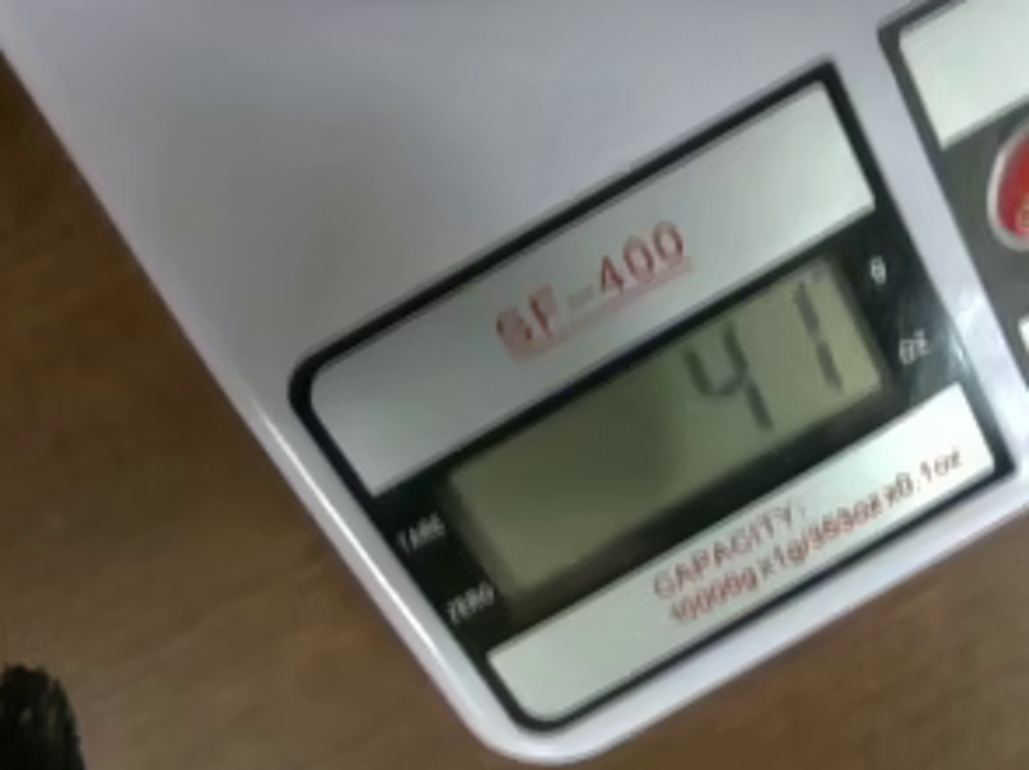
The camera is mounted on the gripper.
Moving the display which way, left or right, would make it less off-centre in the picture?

Left.

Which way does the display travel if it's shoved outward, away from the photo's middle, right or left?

Right.

